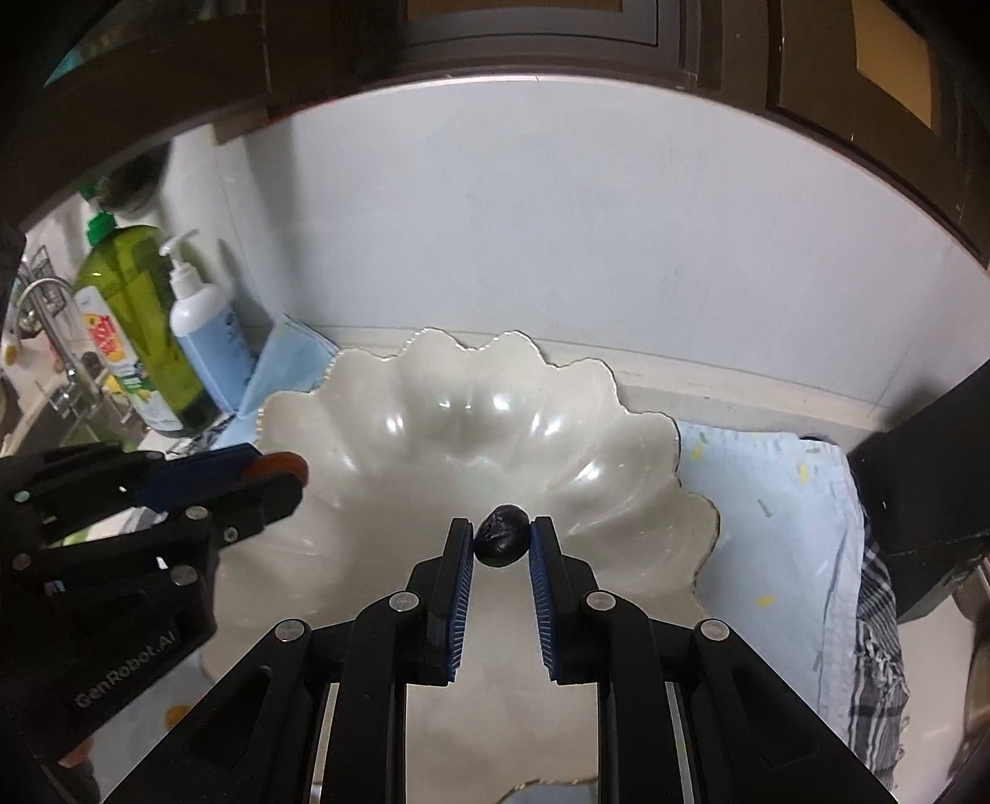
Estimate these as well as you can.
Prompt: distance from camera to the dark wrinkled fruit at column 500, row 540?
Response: 116 millimeters

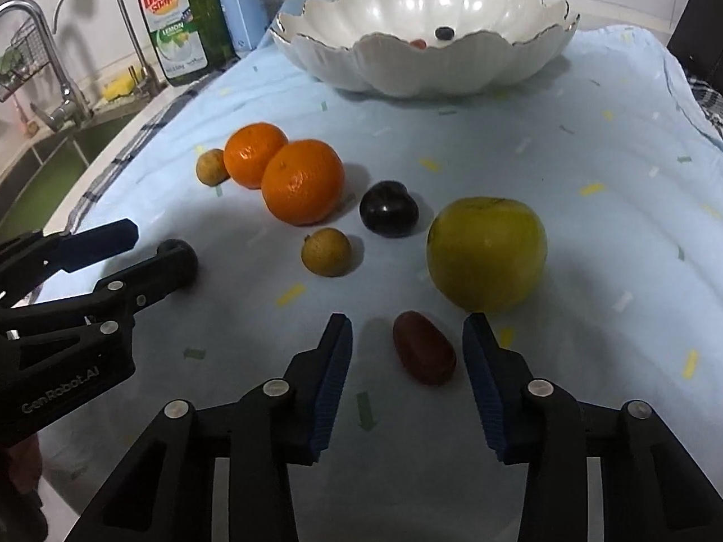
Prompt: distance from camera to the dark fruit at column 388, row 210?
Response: 161 millimeters

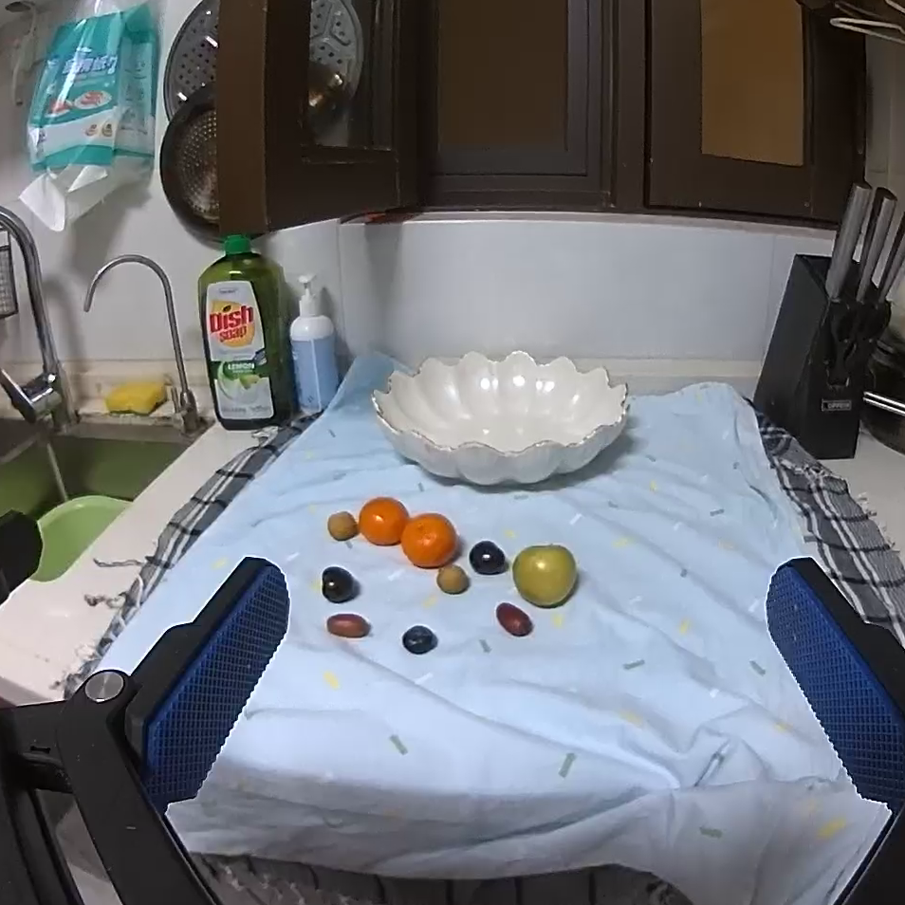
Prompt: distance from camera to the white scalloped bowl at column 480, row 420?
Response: 726 millimeters

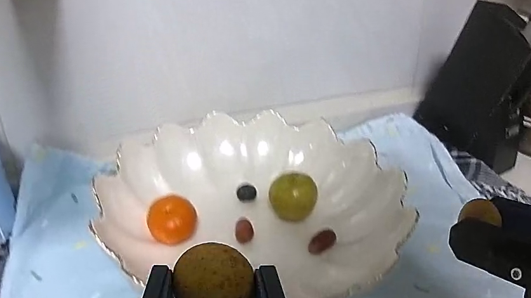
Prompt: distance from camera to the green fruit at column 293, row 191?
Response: 363 millimeters

